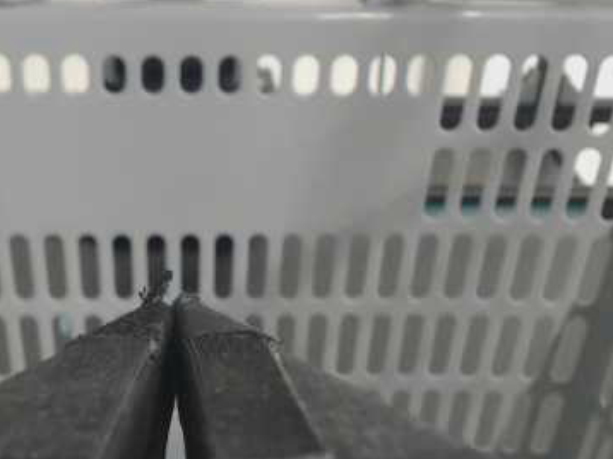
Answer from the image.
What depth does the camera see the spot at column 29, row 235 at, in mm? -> 495
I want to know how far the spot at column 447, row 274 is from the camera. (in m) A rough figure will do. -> 0.54
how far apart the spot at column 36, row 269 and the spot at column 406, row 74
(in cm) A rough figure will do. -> 19
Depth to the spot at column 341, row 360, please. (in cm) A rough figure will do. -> 55
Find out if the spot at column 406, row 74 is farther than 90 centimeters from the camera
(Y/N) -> N.
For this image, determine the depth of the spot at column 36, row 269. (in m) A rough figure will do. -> 0.50
